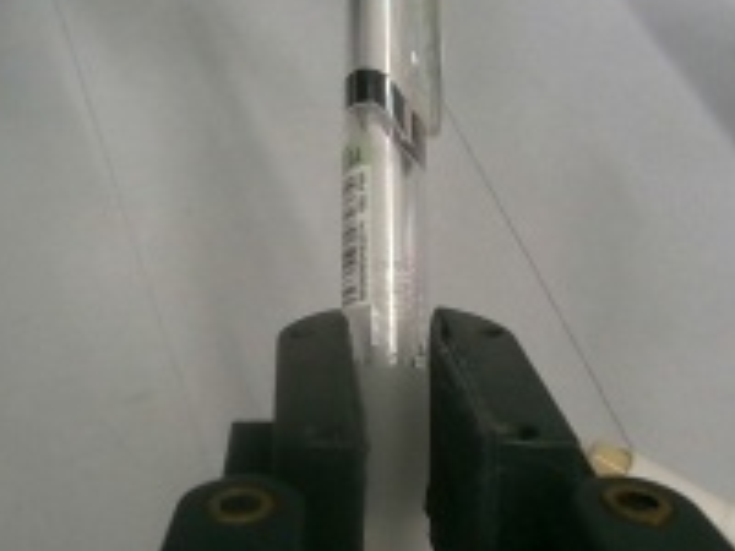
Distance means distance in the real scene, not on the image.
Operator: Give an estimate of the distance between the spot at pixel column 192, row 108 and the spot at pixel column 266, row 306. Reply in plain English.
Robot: Around 6.4 cm, point to point.
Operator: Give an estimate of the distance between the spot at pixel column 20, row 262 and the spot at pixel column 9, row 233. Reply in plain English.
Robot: Around 0.9 cm, point to point.
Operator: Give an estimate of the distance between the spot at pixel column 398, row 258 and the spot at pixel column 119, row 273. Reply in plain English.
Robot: Around 12.5 cm, point to point.
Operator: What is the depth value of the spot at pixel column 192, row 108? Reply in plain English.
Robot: Around 22.2 cm.
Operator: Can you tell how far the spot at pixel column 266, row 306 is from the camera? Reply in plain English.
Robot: Depth: 19.6 cm.
